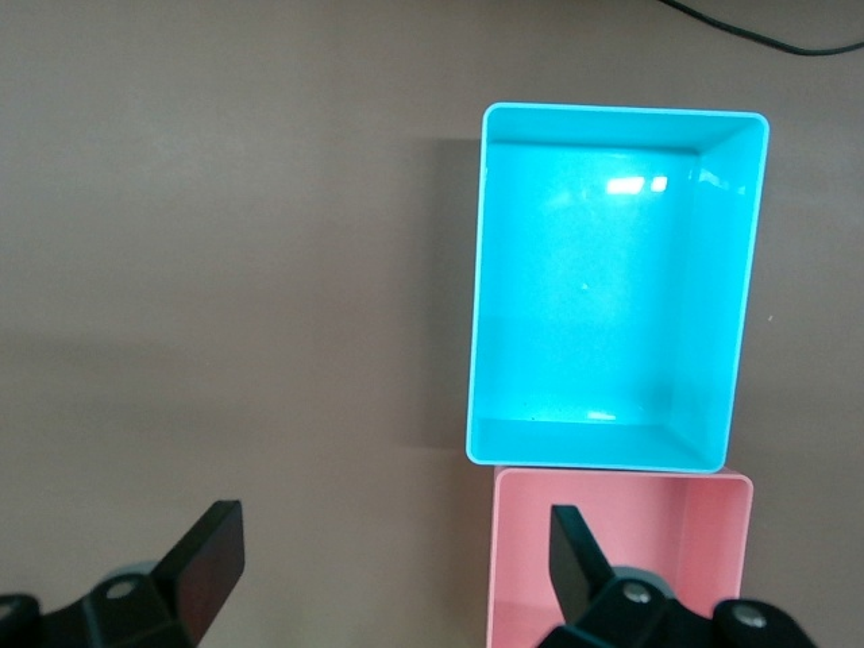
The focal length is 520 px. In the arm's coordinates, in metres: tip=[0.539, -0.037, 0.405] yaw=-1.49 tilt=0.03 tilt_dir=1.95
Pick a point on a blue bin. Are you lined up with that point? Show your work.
Blue bin: at (613, 439)
Spot straight below the gripper: (433, 333)
Error right in the image ≈ 0.188 m
Error up in the image ≈ -0.111 m
Image right, in the arm's axes = (cos(yaw), sin(yaw)) = (cos(-1.49), sin(-1.49)) = (0.081, -0.997)
Image up, in the arm's axes = (-sin(yaw), cos(yaw)) = (0.997, 0.081)
Move = error right × image right + error up × image up = 0.188 × (0.081, -0.997) + (-0.111) × (0.997, 0.081) = (-0.095, -0.196) m
New position = tip + move = (0.539, -0.037) + (-0.095, -0.196) = (0.444, -0.233) m
Length of the move = √((-0.095)² + (-0.196)²) = 0.218 m
Lined up (within 0.02 m)? 0.218 ≥ 0.02, so no
